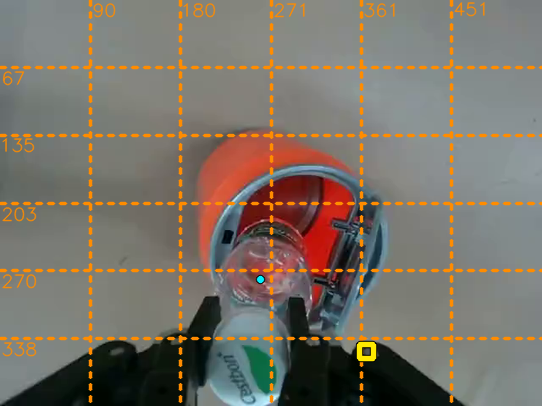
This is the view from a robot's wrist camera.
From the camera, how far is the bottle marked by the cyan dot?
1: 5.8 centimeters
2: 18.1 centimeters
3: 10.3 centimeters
2: 18.1 centimeters
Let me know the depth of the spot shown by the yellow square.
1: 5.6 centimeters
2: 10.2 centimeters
2: 10.2 centimeters
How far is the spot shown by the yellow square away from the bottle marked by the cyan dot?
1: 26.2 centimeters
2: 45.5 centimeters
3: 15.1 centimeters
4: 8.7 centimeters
4: 8.7 centimeters
